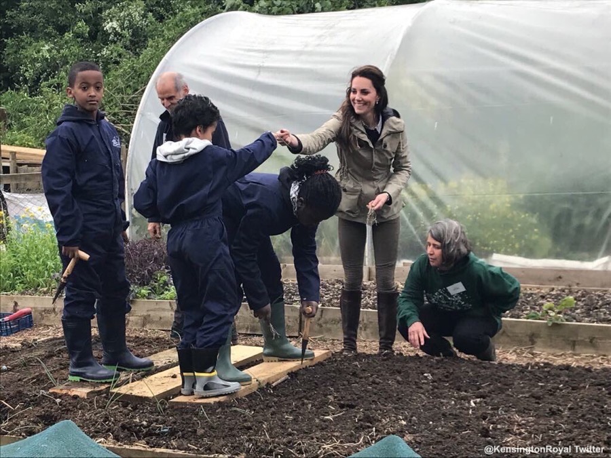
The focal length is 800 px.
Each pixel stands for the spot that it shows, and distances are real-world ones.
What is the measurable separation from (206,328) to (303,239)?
866mm

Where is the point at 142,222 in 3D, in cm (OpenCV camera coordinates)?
(-185, -8, 910)

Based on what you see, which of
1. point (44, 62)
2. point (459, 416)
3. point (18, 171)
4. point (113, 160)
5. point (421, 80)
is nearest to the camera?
point (459, 416)

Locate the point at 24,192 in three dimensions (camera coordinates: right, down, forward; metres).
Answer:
(-4.24, -0.55, 12.05)

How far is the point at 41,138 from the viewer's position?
16000mm

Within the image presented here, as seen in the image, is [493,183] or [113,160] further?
[493,183]

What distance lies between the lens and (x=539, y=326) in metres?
5.41

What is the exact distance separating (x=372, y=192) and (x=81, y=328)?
193 centimetres

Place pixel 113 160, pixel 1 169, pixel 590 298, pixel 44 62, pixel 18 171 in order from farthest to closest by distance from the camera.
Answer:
1. pixel 44 62
2. pixel 18 171
3. pixel 1 169
4. pixel 590 298
5. pixel 113 160

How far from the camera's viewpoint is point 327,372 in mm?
4539

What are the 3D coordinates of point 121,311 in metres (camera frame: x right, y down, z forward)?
(-1.11, 0.49, 4.82)

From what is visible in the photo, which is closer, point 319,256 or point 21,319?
point 21,319

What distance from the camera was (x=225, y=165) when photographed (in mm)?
3953

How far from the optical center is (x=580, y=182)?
23.5 ft

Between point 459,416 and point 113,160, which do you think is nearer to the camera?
point 459,416

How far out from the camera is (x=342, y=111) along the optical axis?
5.08 meters

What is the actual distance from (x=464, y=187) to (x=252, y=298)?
380 centimetres

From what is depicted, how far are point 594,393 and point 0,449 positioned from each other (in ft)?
9.19

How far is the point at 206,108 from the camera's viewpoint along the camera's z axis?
158 inches

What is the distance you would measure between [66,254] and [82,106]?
33.5 inches

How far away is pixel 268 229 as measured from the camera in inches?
171

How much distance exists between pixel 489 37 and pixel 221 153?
458cm

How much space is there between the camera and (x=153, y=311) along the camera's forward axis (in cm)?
670
